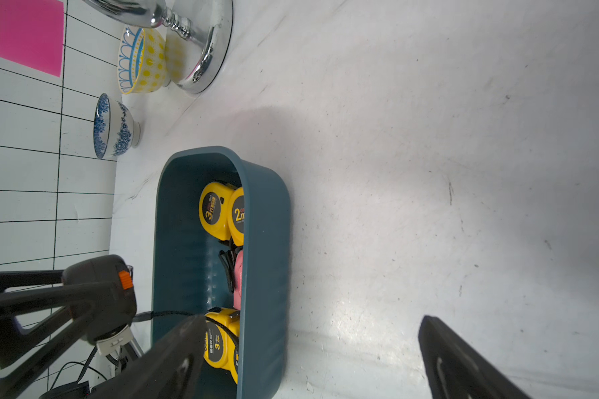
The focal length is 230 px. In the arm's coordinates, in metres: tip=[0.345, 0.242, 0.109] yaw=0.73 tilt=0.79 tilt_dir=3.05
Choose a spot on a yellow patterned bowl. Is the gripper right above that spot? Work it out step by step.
Yellow patterned bowl: pixel (141, 70)
Going straight down, the gripper lands at: (383, 281)
Error right in the picture ≈ -0.343 m
Error up in the picture ≈ 0.252 m
Picture right, in the arm's axes = (cos(yaw), sin(yaw)) = (cos(0.73), sin(0.73)) = (0.745, 0.667)
Picture up, in the arm's axes = (-sin(yaw), cos(yaw)) = (-0.667, 0.745)
Move = error right × picture right + error up × picture up = -0.343 × (0.745, 0.667) + 0.252 × (-0.667, 0.745) = (-0.424, -0.041) m
Target = tip + move = (0.345, 0.242) + (-0.424, -0.041) = (-0.079, 0.201) m
Length of the move = √((-0.424)² + (-0.041)²) = 0.426 m
Lined up (within 0.02 m)? 0.426 ≥ 0.02, so no
